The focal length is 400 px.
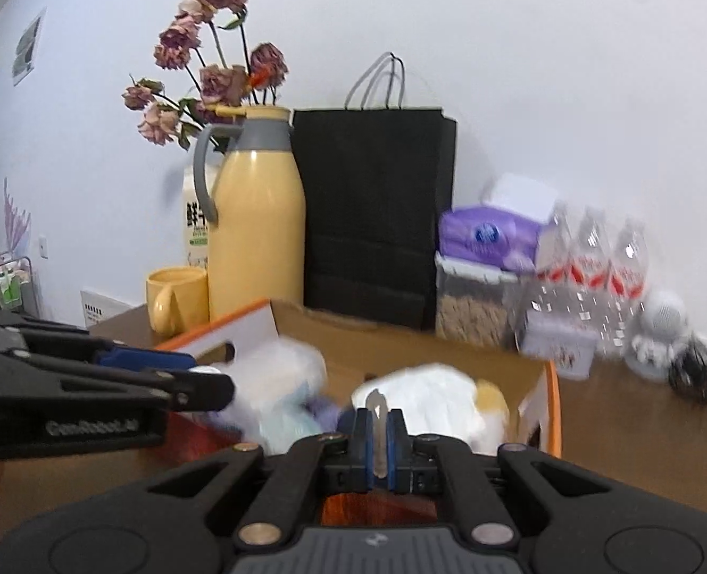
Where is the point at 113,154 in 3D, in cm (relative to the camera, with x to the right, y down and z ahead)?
(-70.3, -40.0, 96.0)

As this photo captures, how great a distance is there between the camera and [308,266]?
63.2cm

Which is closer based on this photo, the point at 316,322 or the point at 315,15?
the point at 316,322

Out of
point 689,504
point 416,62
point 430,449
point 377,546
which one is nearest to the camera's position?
point 377,546

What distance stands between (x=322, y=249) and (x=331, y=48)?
0.39 meters

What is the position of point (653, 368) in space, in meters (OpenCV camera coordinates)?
(0.458, 0.114, 0.470)

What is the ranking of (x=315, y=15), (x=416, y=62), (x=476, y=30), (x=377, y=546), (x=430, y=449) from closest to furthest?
(x=377, y=546) → (x=430, y=449) → (x=476, y=30) → (x=416, y=62) → (x=315, y=15)

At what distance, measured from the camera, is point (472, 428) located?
22.2 cm

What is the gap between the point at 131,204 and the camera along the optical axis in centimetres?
95.8

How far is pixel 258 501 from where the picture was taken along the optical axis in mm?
63

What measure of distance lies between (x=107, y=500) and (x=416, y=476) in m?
0.07

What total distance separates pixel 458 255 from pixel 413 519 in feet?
1.24

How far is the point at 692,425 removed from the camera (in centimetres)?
33.5

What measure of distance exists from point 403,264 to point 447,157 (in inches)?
6.57

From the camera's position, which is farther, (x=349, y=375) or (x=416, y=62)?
(x=416, y=62)

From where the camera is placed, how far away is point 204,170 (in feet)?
1.47

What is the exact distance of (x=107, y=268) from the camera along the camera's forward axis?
1.07 m

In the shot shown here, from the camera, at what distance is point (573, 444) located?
325 millimetres

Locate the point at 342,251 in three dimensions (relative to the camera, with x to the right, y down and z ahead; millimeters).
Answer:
(-16, -54, 597)

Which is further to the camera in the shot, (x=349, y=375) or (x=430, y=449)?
(x=349, y=375)

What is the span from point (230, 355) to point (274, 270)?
0.15 meters

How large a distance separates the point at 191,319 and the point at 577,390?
53.0 centimetres

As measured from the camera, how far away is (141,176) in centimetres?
91.8
